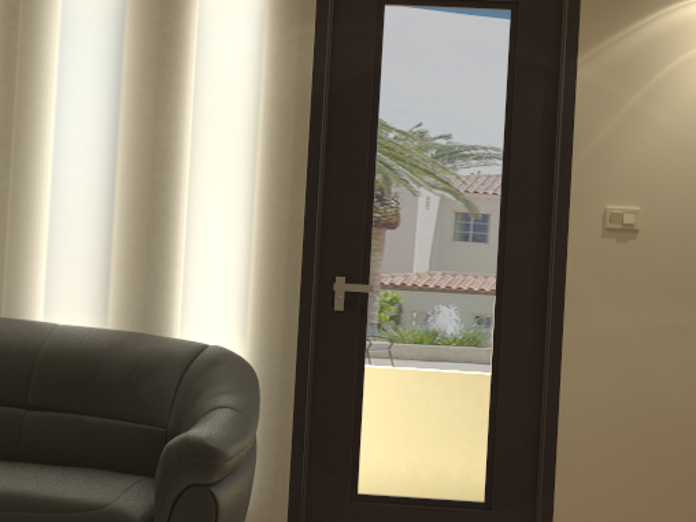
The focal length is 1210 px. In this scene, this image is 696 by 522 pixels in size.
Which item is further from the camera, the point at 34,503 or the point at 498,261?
the point at 498,261

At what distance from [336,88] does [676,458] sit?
1.91 m

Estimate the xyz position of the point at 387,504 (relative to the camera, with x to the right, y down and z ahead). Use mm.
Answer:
(151, 936, 4659)

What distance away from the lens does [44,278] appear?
4751 mm

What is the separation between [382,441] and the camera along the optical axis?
4.70 meters

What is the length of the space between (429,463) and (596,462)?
0.64 meters

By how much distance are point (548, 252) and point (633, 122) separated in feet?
1.93

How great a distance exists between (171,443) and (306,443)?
3.50 ft

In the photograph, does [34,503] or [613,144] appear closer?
[34,503]

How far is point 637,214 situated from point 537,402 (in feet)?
2.65

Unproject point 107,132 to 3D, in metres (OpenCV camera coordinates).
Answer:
(-0.93, -0.50, 4.74)

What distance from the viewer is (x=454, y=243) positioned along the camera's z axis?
15.4ft

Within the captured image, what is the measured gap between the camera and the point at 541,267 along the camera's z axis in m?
4.62

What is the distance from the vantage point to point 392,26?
4722mm

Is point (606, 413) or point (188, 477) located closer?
point (188, 477)

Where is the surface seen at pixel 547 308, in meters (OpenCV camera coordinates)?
(0.76, 0.18, 4.59)

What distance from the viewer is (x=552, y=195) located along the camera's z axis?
4.60 m

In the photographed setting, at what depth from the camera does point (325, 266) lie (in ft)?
15.4

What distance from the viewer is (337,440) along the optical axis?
468 cm

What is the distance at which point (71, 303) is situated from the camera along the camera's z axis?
187 inches

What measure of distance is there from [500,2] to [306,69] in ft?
2.60
